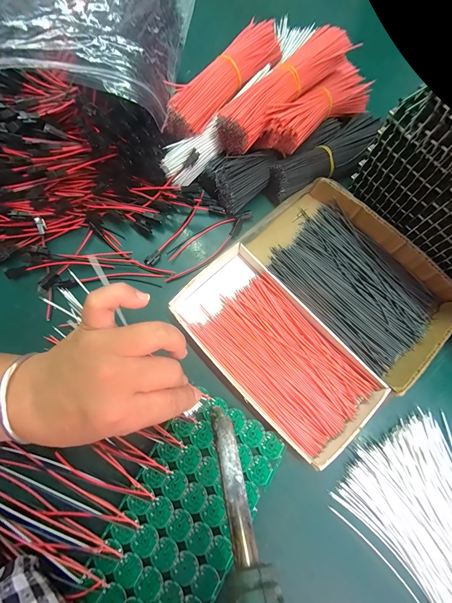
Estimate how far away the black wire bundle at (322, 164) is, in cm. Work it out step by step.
Endpoints: (265, 194), (381, 123)
Real size ~ 14.2 cm
Size in pixels = sqrt((381 - 265)**2 + (194 - 123)**2) = 136 px
Focal length ~ 270 px
Distance = focal length * real size / size in pixels = 270 * 14.2 / 136 = 28.2 cm
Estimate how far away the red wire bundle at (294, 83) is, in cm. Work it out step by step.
Endpoints: (219, 145), (344, 30)
Real size ~ 16.1 cm
Size in pixels = sqrt((344 - 219)**2 + (145 - 30)**2) = 170 px
Distance = focal length * real size / size in pixels = 270 * 16.1 / 170 = 25.6 cm
